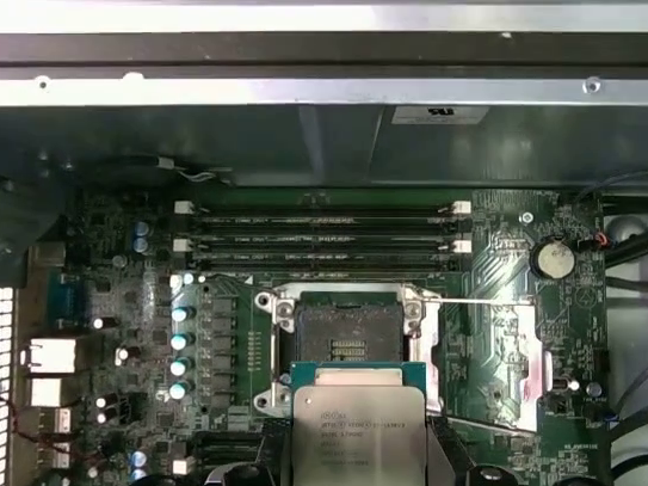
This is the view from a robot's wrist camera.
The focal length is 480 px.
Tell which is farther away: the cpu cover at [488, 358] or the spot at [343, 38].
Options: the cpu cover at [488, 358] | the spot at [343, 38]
the cpu cover at [488, 358]
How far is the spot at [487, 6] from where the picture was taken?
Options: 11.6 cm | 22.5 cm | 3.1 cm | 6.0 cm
11.6 cm
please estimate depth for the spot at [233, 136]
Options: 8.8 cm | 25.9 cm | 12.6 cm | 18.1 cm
18.1 cm
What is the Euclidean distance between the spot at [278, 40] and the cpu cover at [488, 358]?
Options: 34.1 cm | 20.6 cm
20.6 cm
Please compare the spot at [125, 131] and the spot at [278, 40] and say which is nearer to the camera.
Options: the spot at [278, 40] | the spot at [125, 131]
the spot at [278, 40]
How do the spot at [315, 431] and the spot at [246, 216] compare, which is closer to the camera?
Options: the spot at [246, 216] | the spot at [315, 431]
the spot at [315, 431]
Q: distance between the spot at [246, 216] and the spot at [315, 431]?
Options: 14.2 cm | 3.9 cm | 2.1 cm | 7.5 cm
14.2 cm
